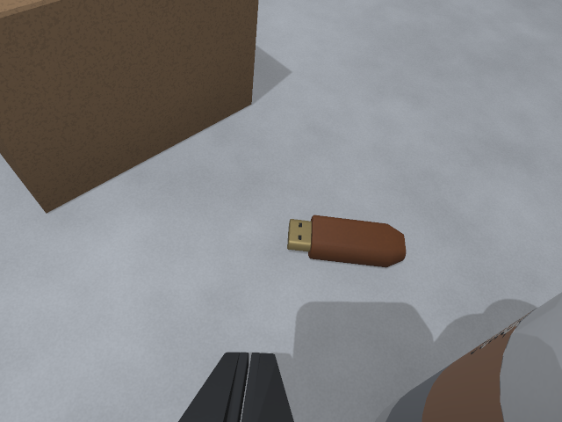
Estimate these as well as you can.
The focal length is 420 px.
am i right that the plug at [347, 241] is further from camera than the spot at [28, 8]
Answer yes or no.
yes

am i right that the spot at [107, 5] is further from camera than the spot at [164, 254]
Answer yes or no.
no

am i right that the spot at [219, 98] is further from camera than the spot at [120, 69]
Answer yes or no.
yes

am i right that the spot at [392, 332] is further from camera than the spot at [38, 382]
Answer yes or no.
yes

